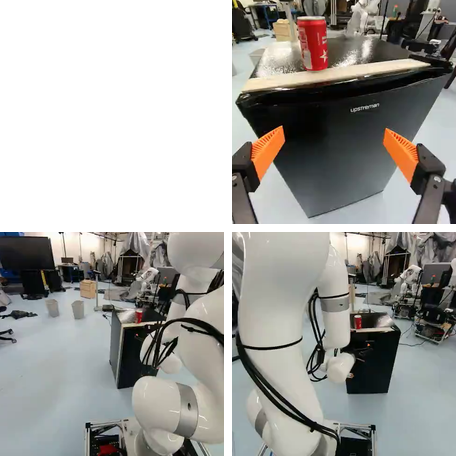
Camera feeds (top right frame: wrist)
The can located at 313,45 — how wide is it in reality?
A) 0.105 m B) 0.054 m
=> B
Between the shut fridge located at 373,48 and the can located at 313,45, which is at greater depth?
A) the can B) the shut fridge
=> B
